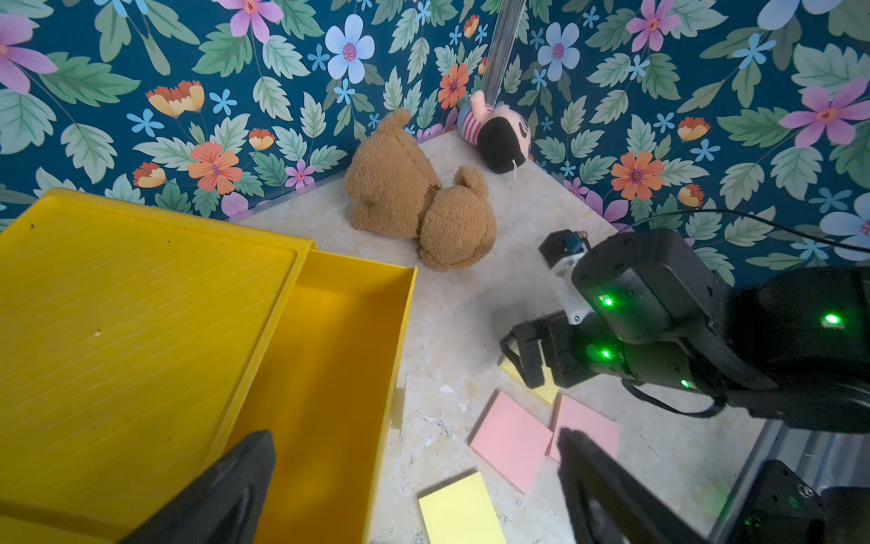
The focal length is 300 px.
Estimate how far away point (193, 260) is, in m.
0.212
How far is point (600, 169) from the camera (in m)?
0.633
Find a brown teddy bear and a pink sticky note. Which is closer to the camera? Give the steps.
Brown teddy bear: at (403, 206), depth ≈ 43.8 cm
Pink sticky note: at (512, 439), depth ≈ 37.7 cm
Depths: 37.7 < 43.8
Answer: pink sticky note
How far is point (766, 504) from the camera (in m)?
0.366
